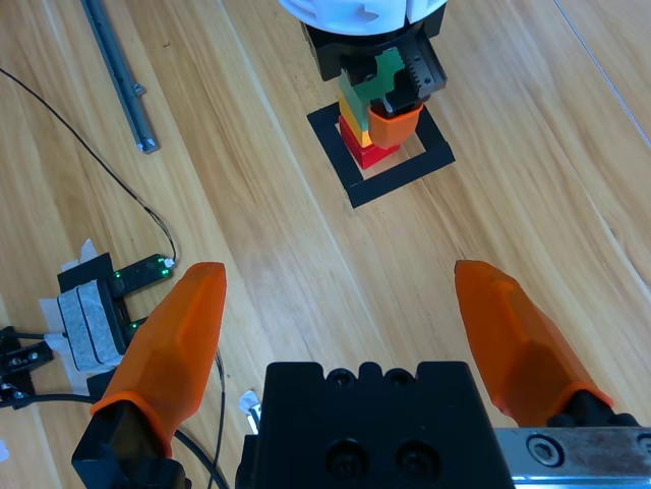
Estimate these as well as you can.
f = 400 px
Along the camera's viewing axis, the metal rail at (117, 69) is 38.8 centimetres out.
Measured from the camera, the point at (258, 113) is 38.4 centimetres away.
The camera is separated from the point at (106, 201) by 38.6 centimetres.
Measured from the camera, the point at (511, 254) is 34.5 centimetres away.
The range from the camera to the point at (344, 146) is 37.2 centimetres.
The distance of the metal rail at (117, 69) from the point at (511, 254) is about 41.0 centimetres.
